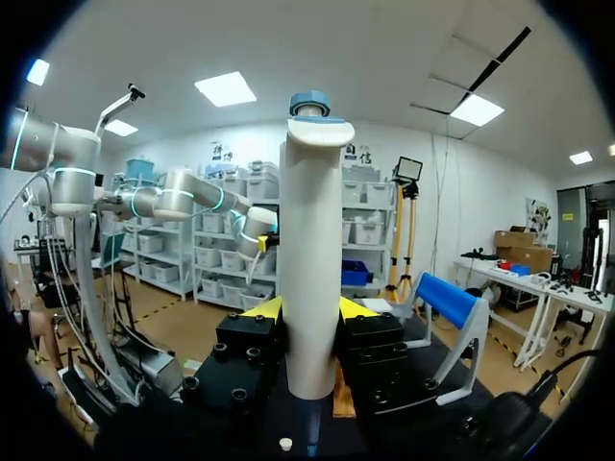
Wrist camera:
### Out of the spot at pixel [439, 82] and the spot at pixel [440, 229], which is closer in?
The spot at pixel [439, 82]

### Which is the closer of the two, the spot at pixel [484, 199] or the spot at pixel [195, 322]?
The spot at pixel [195, 322]

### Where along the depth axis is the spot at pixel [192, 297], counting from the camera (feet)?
7.9 feet

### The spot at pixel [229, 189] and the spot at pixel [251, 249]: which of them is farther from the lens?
The spot at pixel [229, 189]

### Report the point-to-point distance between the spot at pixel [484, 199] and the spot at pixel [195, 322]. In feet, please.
14.4 feet

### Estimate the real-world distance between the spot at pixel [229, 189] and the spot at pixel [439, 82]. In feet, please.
8.6 feet

